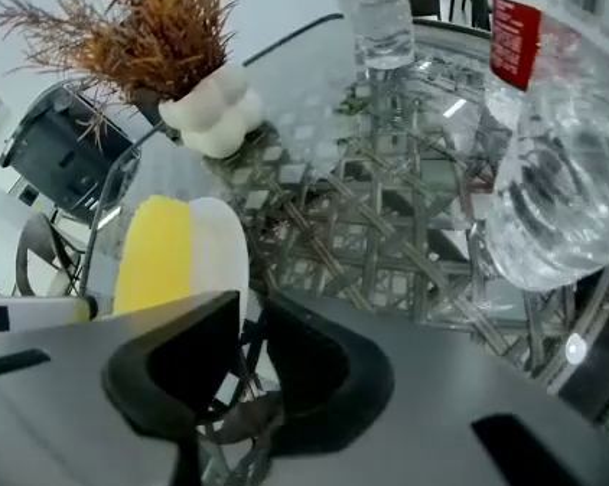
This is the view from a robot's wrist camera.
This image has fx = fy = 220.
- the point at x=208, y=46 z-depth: 5 inches
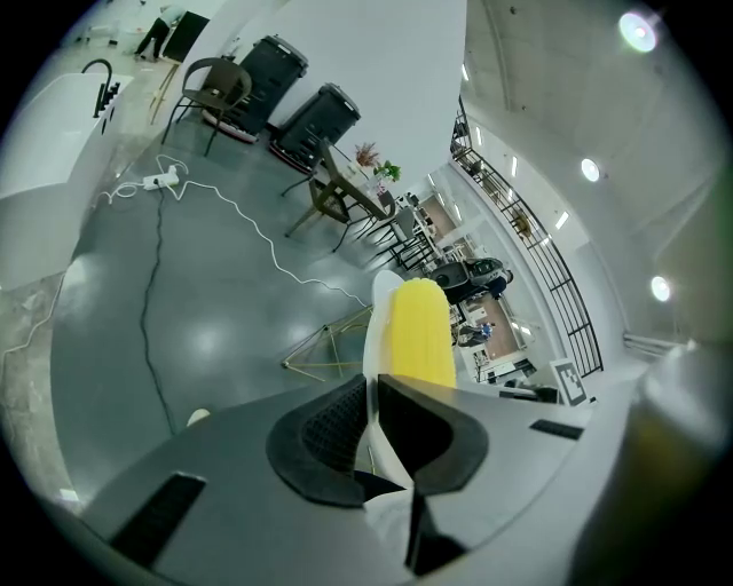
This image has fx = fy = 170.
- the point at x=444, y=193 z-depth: 200 inches
